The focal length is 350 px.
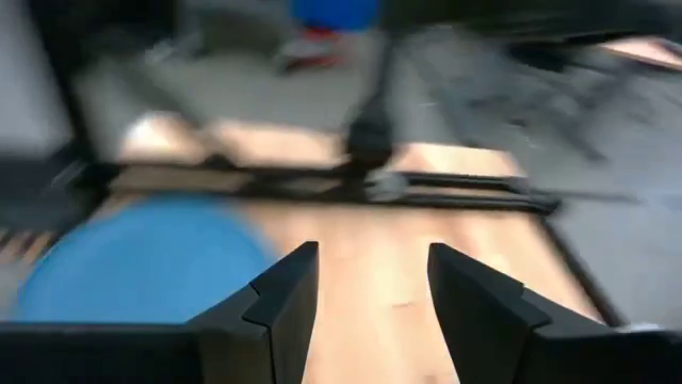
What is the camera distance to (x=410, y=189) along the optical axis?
0.592m

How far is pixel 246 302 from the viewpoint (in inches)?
2.53

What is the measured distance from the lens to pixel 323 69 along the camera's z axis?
2.422m

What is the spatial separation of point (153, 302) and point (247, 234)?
0.136m

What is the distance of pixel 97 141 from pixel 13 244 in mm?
146

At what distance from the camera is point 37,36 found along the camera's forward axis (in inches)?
11.57

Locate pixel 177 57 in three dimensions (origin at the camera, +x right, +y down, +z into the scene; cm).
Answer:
(-100.4, -82.6, 207.6)

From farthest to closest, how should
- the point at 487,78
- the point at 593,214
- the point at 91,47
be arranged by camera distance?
the point at 487,78 → the point at 593,214 → the point at 91,47

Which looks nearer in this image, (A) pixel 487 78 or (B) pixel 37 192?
(B) pixel 37 192

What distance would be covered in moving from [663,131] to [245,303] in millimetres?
4305

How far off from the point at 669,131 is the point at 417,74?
2493 millimetres

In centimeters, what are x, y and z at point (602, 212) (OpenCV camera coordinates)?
(157.0, 12.2, 204.1)

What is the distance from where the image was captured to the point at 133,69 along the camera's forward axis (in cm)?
34.6

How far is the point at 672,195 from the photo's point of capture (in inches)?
93.79

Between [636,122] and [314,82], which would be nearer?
[314,82]

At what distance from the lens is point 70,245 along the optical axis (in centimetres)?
39.2

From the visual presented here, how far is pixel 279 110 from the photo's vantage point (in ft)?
6.520

